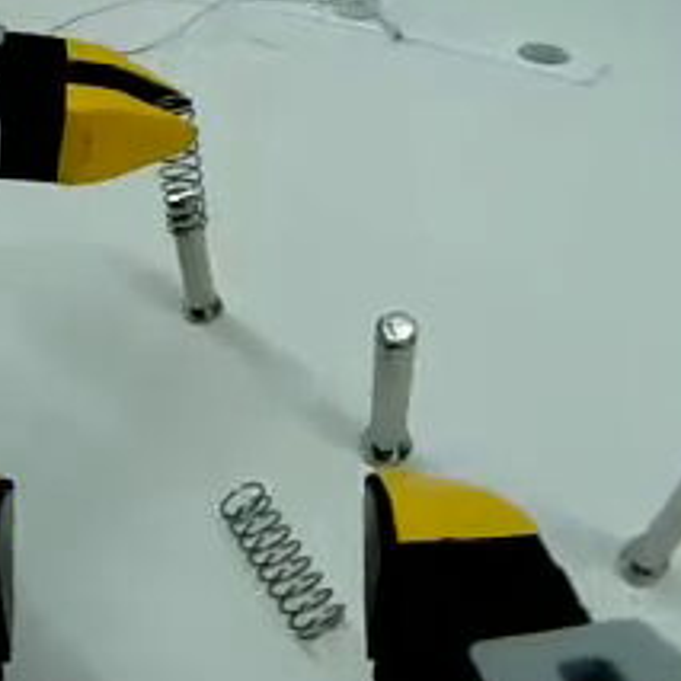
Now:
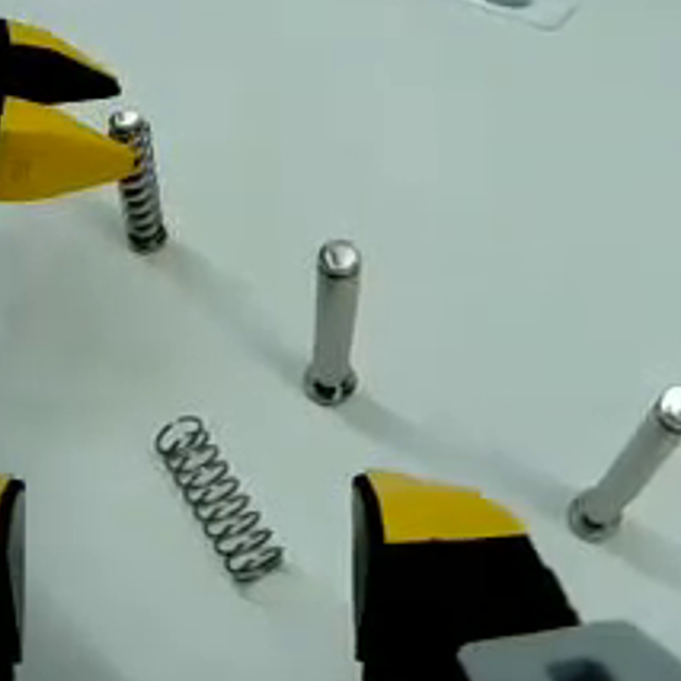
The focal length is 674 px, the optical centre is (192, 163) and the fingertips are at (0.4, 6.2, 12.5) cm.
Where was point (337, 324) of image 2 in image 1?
[394, 391]
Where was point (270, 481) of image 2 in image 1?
[330, 541]
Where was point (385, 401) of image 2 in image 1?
[438, 461]
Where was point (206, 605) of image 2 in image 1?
[267, 663]
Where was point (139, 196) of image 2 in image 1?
[197, 270]
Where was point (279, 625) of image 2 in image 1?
[337, 679]
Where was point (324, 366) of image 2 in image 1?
[381, 430]
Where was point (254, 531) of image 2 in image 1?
[316, 591]
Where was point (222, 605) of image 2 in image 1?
[284, 663]
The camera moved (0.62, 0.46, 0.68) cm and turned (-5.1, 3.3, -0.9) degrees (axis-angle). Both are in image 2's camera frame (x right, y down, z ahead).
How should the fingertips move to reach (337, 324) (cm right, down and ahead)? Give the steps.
In image 1: (394, 391)
Lens distortion: too large to triangulate
Depth ≈ 18.1 cm
Right of the camera ≈ 4.0 cm
Down from the camera ≈ 4.5 cm
Offset = (right, down, depth) − fingertips = (4.0, 4.5, 18.1) − (0.4, 6.2, 12.5) = (3.6, -1.7, 5.6) cm
Would closing now pinch that exact spot? no
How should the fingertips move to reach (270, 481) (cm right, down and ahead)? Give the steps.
In image 1: (330, 541)
Lens distortion: too large to triangulate
Depth ≈ 18.0 cm
Right of the camera ≈ 2.3 cm
Down from the camera ≈ 9.3 cm
Offset = (right, down, depth) − fingertips = (2.3, 9.3, 18.0) − (0.4, 6.2, 12.5) = (1.9, 3.1, 5.5) cm
Would closing now pinch that exact spot? no
